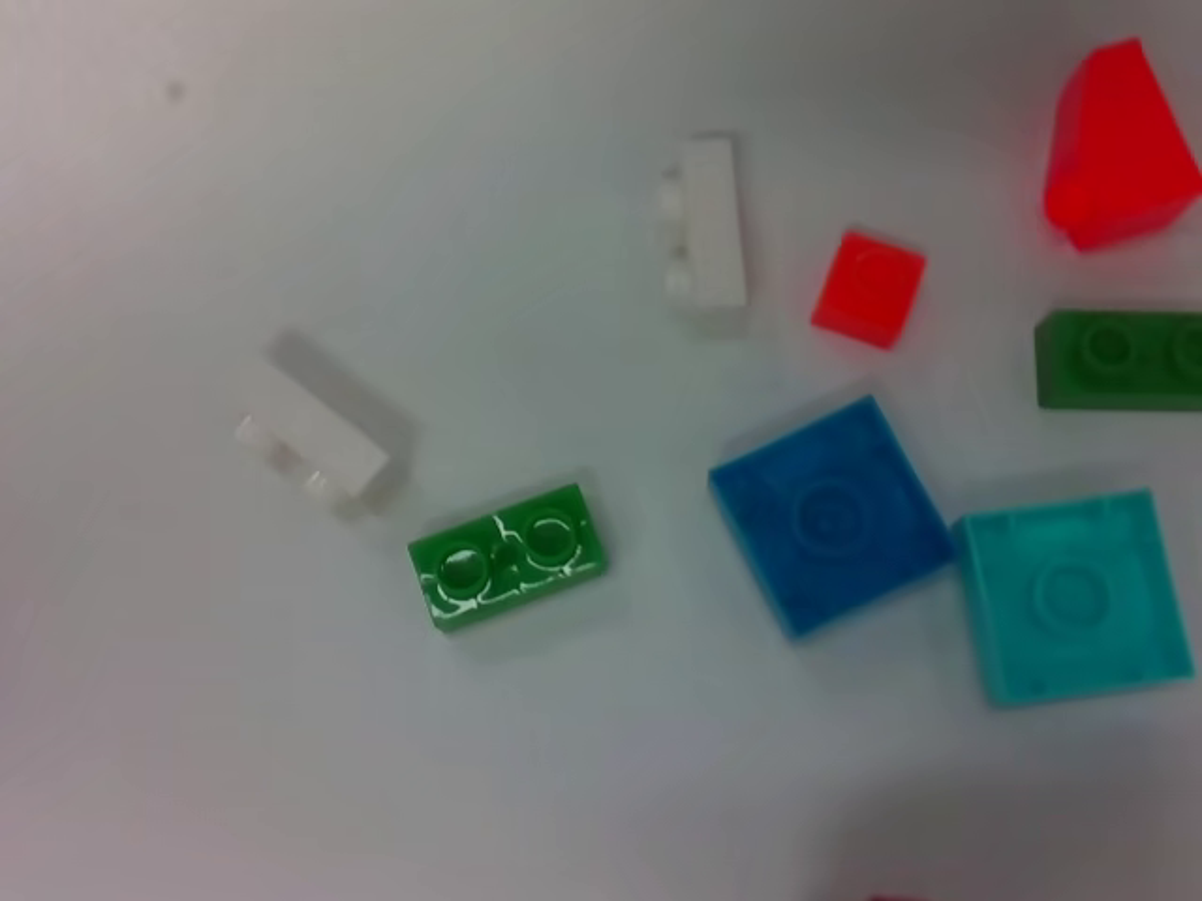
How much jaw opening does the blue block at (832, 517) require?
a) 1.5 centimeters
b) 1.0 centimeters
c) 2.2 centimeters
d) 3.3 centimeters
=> d
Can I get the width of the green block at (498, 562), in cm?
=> 1.6 centimeters.
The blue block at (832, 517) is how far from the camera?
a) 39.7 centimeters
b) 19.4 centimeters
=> b
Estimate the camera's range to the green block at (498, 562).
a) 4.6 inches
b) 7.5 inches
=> b
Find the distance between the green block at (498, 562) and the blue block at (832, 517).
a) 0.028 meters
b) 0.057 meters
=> b
